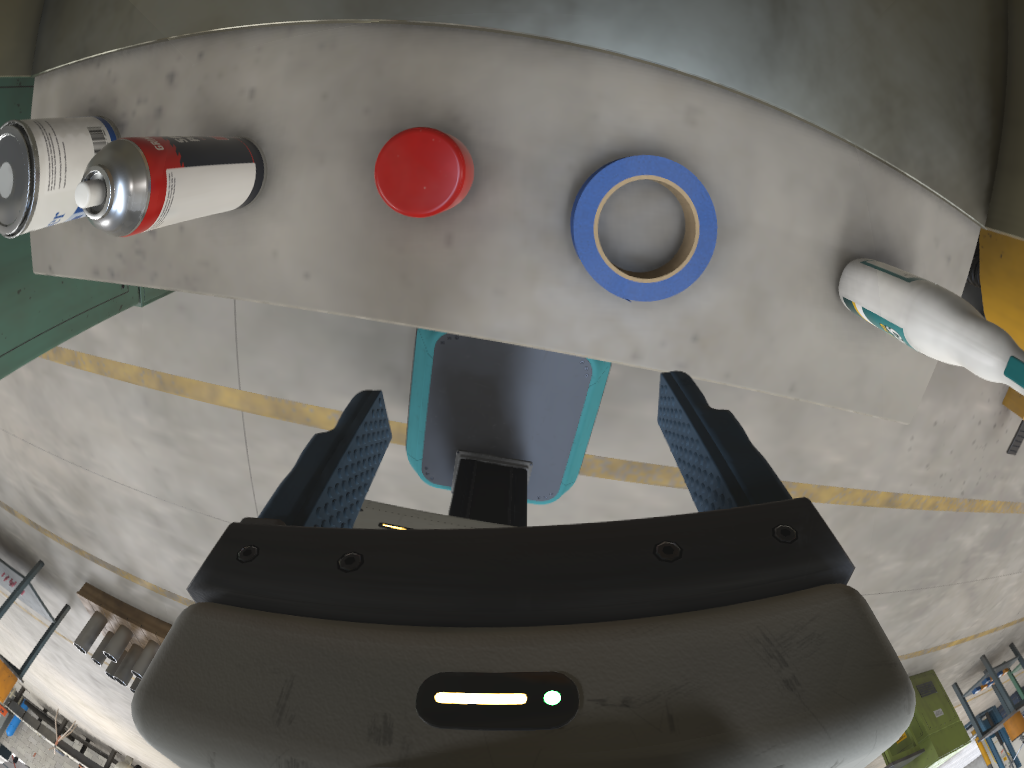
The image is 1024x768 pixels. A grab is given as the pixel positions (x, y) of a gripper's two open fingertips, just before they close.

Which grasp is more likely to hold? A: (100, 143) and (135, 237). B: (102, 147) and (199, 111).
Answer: A

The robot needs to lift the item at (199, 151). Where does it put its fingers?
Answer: [[102, 249], [142, 124]]

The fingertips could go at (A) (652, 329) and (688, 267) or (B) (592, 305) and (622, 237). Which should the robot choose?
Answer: B

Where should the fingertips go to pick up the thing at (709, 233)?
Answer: [[655, 199], [677, 152]]

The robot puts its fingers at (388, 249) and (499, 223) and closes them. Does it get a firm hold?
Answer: No

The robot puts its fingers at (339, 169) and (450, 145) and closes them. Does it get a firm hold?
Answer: No

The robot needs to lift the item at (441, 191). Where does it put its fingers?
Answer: [[427, 229], [430, 116]]

